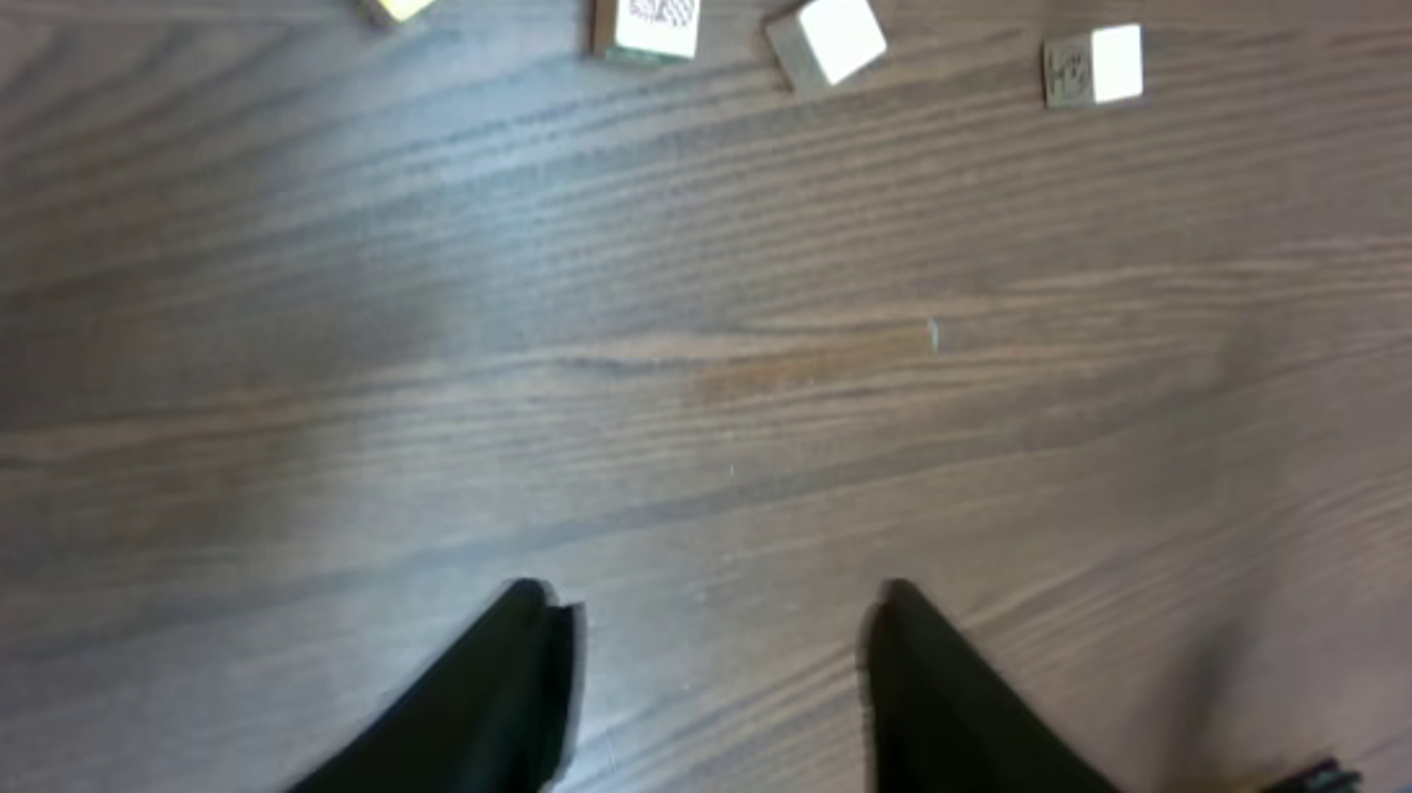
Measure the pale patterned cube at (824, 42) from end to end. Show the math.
Physical size ≈ 3.9 cm
Opposite edges: (784, 65), (874, 14)
Apparent size = √((874 - 784)² + (65 - 14)²) = 103 px
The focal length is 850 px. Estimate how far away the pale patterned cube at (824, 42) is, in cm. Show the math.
Distance = focal length × physical size / apparent size = 850 × 3.9 / 103 = 32.2 cm
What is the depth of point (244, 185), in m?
0.279
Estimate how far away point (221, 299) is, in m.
0.282
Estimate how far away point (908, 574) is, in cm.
41.6
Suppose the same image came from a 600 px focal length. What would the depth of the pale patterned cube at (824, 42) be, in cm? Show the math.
Distance = focal length × physical size / apparent size = 600 × 3.9 / 103 = 22.7 cm
